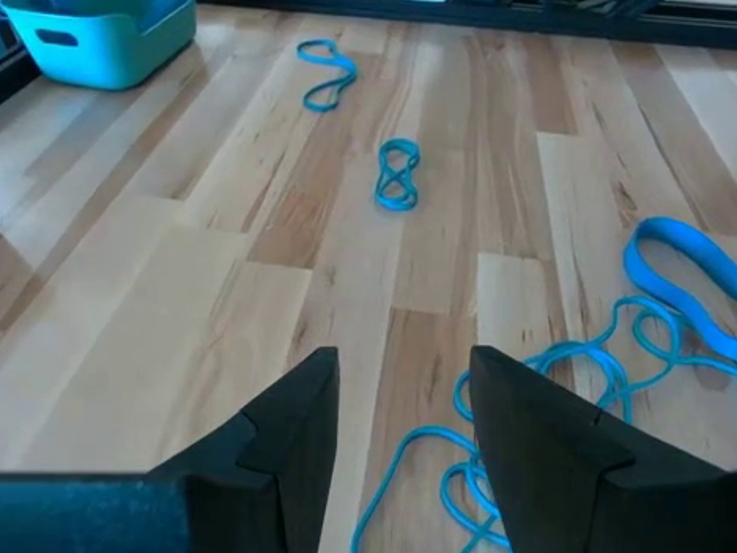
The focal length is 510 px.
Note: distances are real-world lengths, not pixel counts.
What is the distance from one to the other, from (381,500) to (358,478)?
12 millimetres

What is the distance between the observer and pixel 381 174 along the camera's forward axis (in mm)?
336

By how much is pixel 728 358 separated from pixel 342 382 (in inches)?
7.18

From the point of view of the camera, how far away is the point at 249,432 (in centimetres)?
6.7

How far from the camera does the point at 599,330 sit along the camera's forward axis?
0.252 metres

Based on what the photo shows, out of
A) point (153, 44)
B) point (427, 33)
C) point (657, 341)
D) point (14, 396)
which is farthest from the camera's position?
point (427, 33)

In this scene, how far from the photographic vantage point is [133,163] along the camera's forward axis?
0.339m

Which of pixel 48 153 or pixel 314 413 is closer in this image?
pixel 314 413

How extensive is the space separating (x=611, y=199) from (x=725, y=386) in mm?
140

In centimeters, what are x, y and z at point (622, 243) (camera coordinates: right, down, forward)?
(14.8, -1.9, 29.8)

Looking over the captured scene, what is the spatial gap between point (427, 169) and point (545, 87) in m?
0.170

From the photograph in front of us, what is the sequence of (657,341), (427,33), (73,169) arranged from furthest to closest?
(427,33) > (73,169) > (657,341)

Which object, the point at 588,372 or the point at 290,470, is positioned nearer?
the point at 290,470

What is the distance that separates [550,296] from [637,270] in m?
0.050

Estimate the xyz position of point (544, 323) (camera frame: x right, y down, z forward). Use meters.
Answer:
(0.087, 0.024, 0.253)

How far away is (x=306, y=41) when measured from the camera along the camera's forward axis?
0.486 m

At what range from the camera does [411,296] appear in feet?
0.863

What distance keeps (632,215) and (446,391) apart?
0.182 m

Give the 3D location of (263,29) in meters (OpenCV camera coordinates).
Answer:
(-0.104, -0.244, 0.504)

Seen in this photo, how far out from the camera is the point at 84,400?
21.4cm

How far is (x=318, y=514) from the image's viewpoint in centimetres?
8.3

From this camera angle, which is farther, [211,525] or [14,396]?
[14,396]

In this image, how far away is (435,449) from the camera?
0.206m
